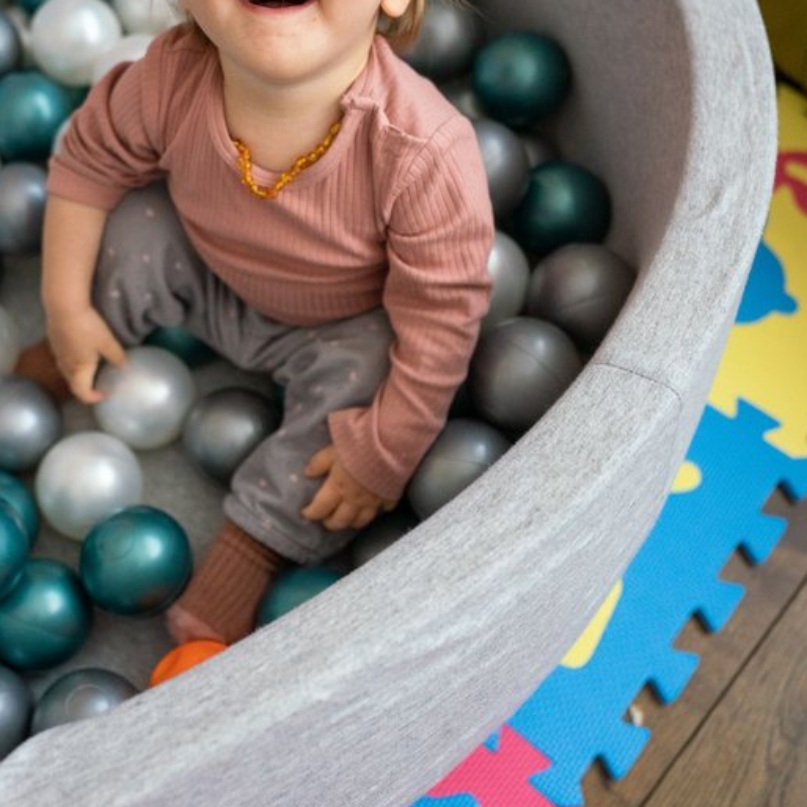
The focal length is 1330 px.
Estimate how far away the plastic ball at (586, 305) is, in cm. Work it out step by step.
Edge pixels: (605, 246), (554, 325)
True size ≈ 7.4 cm
Size in the image = √((605 - 554)² + (325 - 246)²) = 94 px
Depth = focal length · true size / size in the image = 1330 · 7.4 / 94 = 104.7 cm
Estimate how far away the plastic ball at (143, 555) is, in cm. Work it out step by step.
Edge pixels: (78, 561), (193, 561)
True size ≈ 8.4 cm
Size in the image = 193 - 78 = 115 px
Depth = focal length · true size / size in the image = 1330 · 8.4 / 115 = 97.1 cm
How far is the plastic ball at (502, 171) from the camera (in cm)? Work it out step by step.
Edge pixels: (485, 118), (508, 219)
True size ≈ 8.6 cm
Size in the image = √((508 - 485)² + (219 - 118)²) = 104 px
Depth = focal length · true size / size in the image = 1330 · 8.6 / 104 = 110.0 cm
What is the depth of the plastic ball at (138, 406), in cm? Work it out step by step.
Edge pixels: (145, 346), (145, 452)
True size ≈ 8.6 cm
Size in the image = 452 - 346 = 106 px
Depth = focal length · true size / size in the image = 1330 · 8.6 / 106 = 107.9 cm
